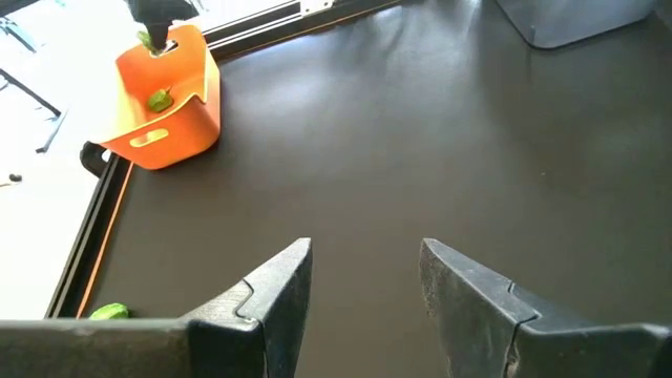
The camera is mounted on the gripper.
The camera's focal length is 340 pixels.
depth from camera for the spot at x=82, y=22 130.7 in
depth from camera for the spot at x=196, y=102 15.2 in
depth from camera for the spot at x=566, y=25 13.3 in
